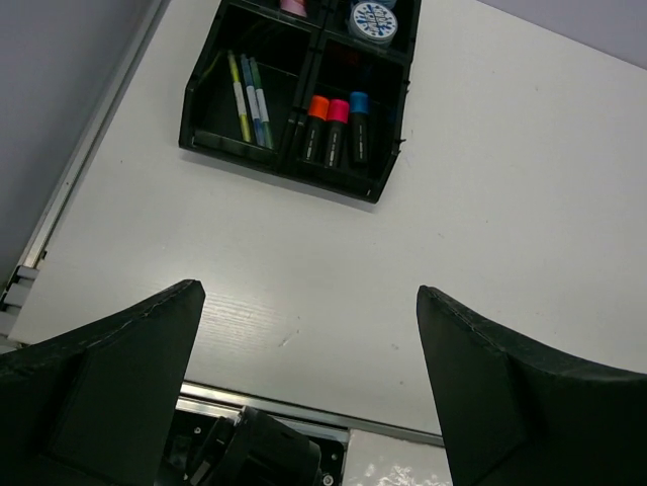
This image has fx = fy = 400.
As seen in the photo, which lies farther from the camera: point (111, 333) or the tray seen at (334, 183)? The tray seen at (334, 183).
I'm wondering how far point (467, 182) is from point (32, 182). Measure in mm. 532 mm.
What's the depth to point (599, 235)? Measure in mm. 589 mm.
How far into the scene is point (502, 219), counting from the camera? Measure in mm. 555 mm.
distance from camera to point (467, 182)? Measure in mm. 559 mm.
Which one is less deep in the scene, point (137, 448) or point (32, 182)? Point (137, 448).
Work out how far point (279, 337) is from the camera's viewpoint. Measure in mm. 436 mm.
